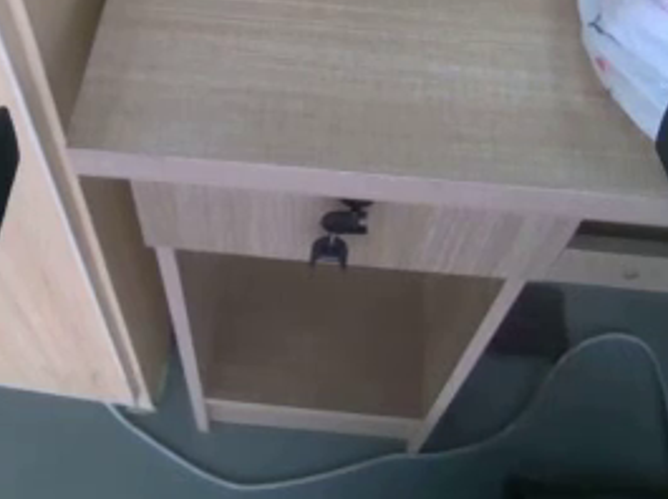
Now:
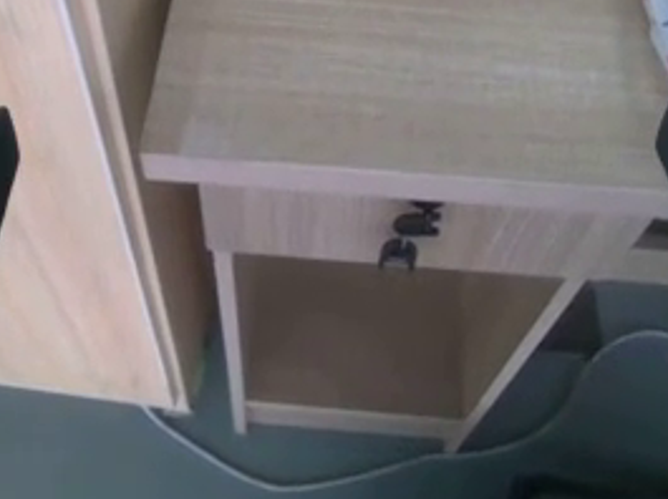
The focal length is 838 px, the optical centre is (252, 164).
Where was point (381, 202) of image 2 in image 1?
[312, 200]
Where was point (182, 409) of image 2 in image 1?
[145, 406]
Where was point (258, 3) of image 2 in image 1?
[193, 0]
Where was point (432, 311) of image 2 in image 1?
[394, 311]
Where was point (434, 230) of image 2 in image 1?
[362, 228]
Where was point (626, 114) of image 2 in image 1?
[554, 114]
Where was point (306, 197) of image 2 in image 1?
[235, 194]
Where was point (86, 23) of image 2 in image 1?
[12, 18]
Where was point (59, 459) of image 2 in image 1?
[21, 455]
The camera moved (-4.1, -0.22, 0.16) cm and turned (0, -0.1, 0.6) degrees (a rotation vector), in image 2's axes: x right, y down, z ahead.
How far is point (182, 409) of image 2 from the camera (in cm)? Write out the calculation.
Match in image 1: (145, 406)
Lens distortion: small
Corrected for the turn = (145, 406) rotated by (0, 0.1, -0.6) degrees = (149, 407)
Parallax in x = 149 - 182 = -33 px
Pixels from centre = 149 - 252 = -103 px
Depth = (focal length * move right - pixels from centre * move ahead) / parallax = (838 * (-4.1) - (-103) * 0.16) / (-33) = (-3435.8 - (-16.48)) / (-33) = -3419.32 / (-33) = 103.6 cm
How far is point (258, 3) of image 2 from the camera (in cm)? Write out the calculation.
Match in image 1: (193, 0)
Lens distortion: small
Corrected for the turn = (193, 0) rotated by (0, 0.1, -0.6) degrees = (193, 1)
Parallax in x = 193 - 258 = -65 px
Pixels from centre = 193 - 252 = -59 px
Depth = (focal length * move right - pixels from centre * move ahead) / parallax = (838 * (-4.1) - (-59) * 0.16) / (-65) = (-3435.8 - (-9.44)) / (-65) = -3426.36 / (-65) = 52.7 cm
